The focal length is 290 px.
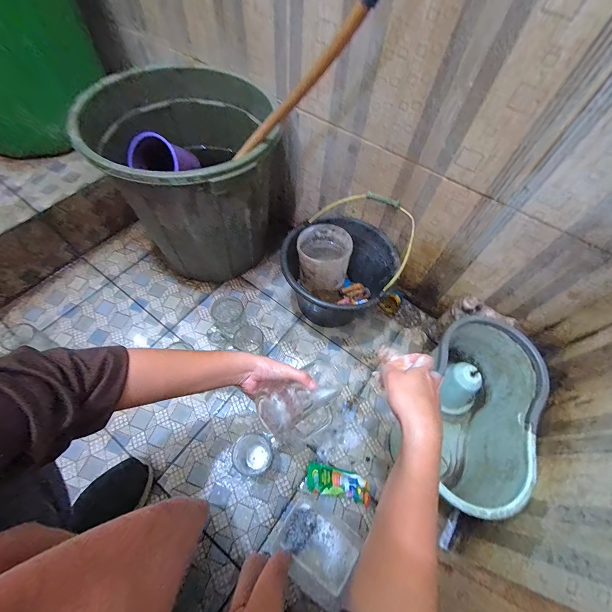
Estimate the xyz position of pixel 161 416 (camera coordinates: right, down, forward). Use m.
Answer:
(-0.333, 0.256, 0.673)

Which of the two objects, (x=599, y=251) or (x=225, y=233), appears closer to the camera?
(x=599, y=251)

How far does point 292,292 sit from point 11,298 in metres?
0.750

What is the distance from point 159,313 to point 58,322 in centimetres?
24.8

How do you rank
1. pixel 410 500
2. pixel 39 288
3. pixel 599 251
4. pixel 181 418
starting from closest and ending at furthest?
pixel 410 500 → pixel 599 251 → pixel 181 418 → pixel 39 288

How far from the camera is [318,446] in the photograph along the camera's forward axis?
0.666 meters

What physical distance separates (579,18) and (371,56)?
0.899 ft

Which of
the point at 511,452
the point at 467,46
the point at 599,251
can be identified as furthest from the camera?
the point at 511,452

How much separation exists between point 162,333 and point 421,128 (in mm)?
754

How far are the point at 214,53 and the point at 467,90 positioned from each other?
1.907ft

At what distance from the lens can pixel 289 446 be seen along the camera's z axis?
65.5cm

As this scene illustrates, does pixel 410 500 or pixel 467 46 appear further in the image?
pixel 467 46

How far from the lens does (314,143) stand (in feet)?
2.265

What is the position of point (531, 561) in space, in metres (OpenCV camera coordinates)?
(0.318, 0.360, 0.410)

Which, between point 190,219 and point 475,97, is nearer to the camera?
point 475,97

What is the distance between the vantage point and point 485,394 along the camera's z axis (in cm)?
72.6

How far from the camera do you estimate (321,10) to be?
49.1 cm

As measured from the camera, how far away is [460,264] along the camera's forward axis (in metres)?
0.679

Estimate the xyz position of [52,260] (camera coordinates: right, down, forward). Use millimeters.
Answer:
(-703, -126, 808)

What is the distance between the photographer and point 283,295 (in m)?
0.859

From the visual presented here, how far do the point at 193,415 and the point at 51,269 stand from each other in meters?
0.596

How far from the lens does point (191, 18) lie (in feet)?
2.168

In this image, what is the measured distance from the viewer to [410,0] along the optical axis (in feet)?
1.370
